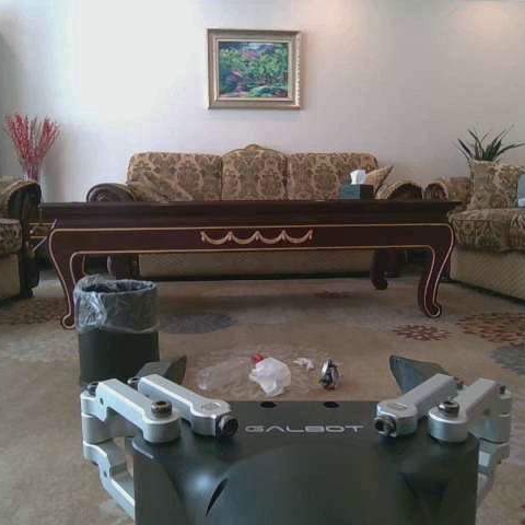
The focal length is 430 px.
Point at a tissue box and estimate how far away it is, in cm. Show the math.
Location: (350, 190)
Endpoints: (340, 191), (373, 191)
Size in pixels = 373 - 340 = 33 px
True size: about 15.4 cm
Depth = focal length * true size / size in pixels = 430 * 15.4 / 33 = 200.7 cm
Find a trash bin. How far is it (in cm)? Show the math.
Location: (116, 311)
Endpoints: (78, 330), (155, 324)
Size in pixels = sqrt((155 - 78)^2 + (330 - 324)^2) = 77 px
True size: about 19.6 cm
Depth = focal length * true size / size in pixels = 430 * 19.6 / 77 = 109.5 cm
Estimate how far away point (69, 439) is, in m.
0.88
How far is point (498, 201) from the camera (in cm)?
247.3
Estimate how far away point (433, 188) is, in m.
2.74
